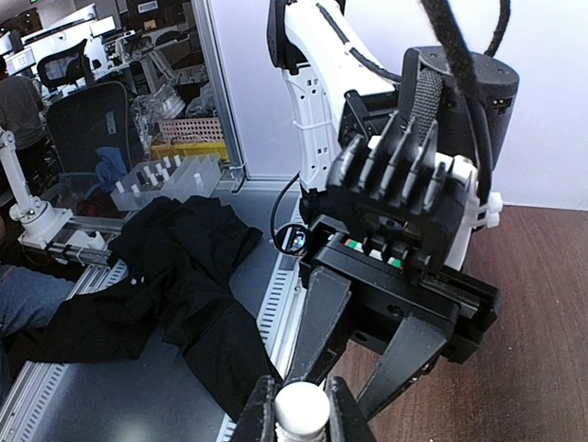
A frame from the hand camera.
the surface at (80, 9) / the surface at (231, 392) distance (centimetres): 440.5
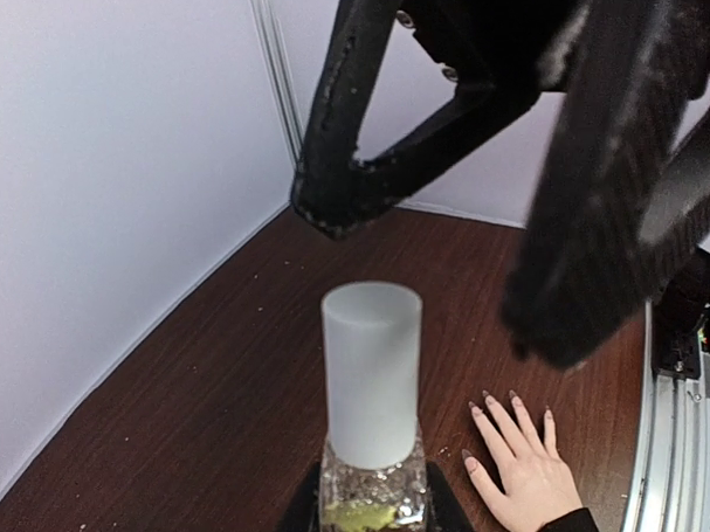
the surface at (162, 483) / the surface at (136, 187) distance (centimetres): 44.4
